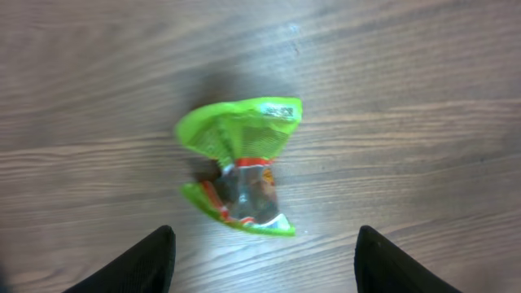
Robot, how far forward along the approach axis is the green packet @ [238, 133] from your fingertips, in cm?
Close to 18.2 centimeters.
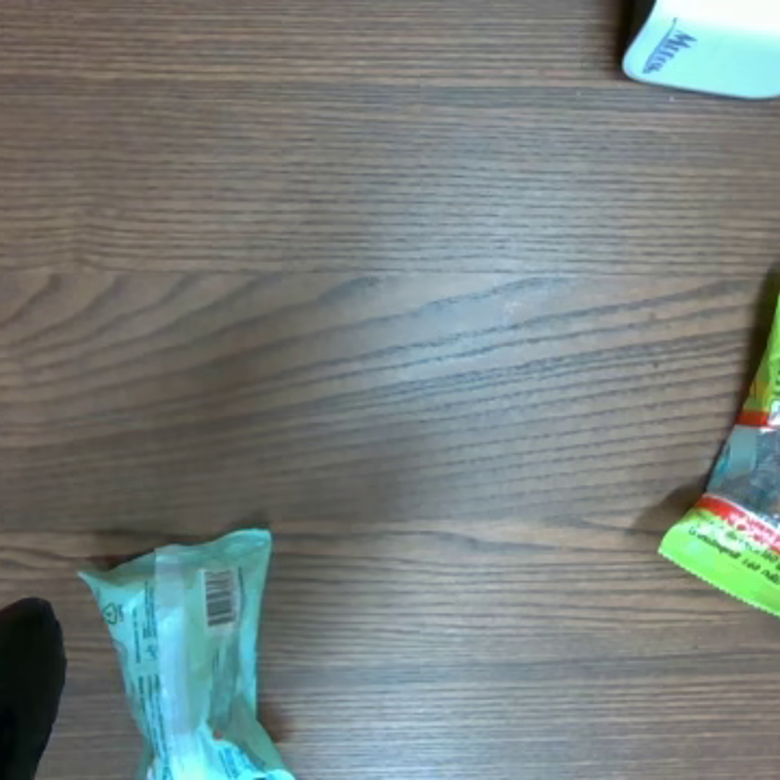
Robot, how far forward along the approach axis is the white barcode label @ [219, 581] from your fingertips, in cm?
Close to 17.6 centimeters.
